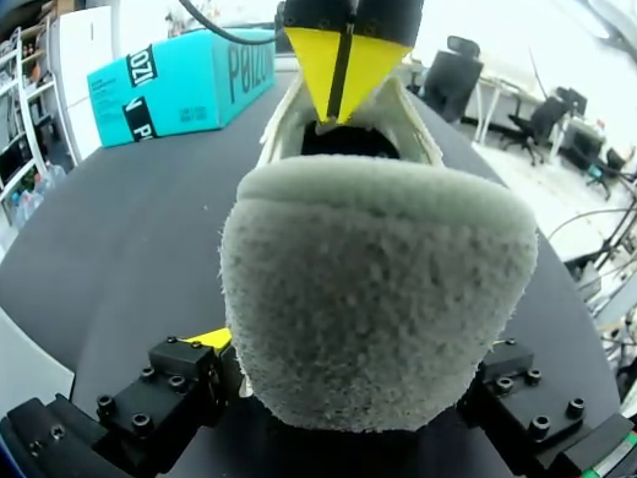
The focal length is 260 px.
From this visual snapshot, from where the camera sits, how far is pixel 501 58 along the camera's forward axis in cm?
207.2

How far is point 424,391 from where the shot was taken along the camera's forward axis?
0.178 feet

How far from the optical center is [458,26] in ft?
6.344

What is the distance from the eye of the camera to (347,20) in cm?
6.1

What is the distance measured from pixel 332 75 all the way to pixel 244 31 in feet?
1.402

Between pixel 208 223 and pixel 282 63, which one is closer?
pixel 208 223

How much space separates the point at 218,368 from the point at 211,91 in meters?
0.359

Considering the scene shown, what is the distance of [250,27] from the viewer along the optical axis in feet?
6.252

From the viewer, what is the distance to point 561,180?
1.992 m

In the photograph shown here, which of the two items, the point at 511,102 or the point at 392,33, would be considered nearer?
the point at 392,33

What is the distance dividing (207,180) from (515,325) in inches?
11.55

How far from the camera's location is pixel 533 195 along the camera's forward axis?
65.82 inches

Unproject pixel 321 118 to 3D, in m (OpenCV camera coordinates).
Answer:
(0.000, -0.045, 0.090)

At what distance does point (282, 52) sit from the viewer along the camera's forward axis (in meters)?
2.134

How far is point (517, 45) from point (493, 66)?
561 millimetres

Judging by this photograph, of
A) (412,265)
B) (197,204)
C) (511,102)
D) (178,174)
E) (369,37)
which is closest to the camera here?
(412,265)

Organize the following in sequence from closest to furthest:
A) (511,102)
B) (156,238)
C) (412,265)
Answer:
(412,265) → (156,238) → (511,102)

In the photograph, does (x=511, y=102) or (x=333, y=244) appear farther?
(x=511, y=102)

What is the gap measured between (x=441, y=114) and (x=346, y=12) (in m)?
2.310

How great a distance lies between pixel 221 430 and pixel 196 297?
0.271 ft

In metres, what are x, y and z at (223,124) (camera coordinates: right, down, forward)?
(-0.150, -0.174, 0.353)

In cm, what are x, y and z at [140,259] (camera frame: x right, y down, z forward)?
(-14.0, 1.7, 16.7)

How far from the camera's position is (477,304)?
1.69 inches
